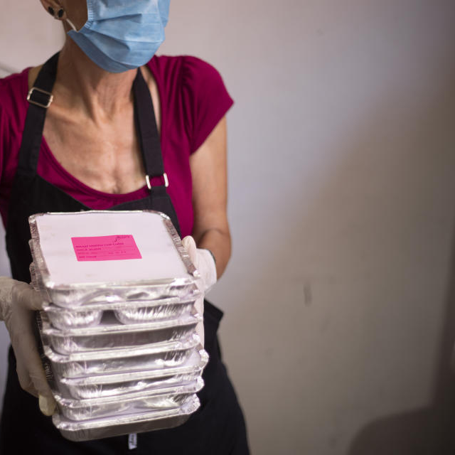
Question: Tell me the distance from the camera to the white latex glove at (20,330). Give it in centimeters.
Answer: 96.1 centimeters

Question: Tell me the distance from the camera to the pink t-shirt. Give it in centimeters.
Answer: 119.9 centimeters

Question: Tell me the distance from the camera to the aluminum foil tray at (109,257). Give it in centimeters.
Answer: 89.1 centimeters

